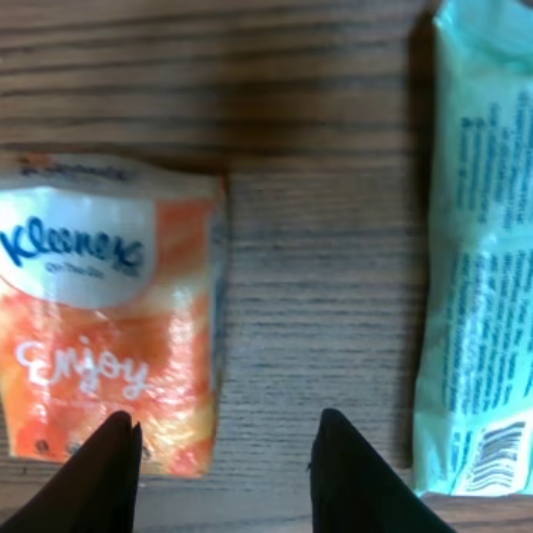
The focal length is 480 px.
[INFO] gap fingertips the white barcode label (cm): 7.9
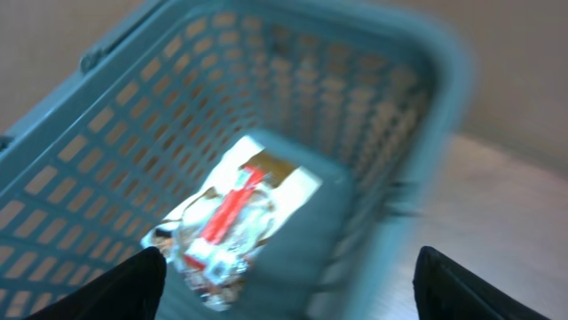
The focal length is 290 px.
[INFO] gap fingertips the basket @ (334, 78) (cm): 26.0
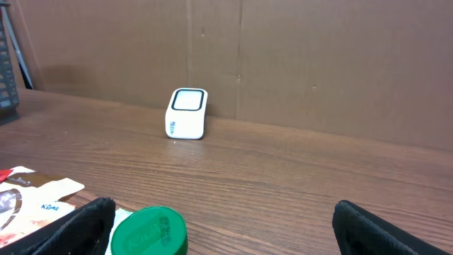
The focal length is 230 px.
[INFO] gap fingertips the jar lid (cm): 14.4
